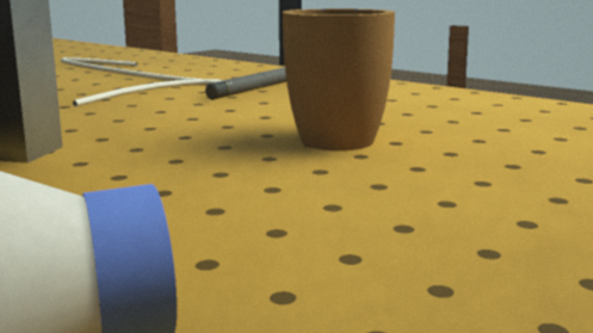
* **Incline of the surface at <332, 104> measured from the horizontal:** 80°
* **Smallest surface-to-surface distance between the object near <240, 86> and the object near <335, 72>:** 96 mm
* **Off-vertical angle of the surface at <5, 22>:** 0°
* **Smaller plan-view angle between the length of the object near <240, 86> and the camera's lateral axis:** 55°
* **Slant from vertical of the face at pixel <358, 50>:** 1°
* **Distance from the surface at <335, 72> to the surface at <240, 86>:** 151 mm
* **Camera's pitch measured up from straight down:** 73°
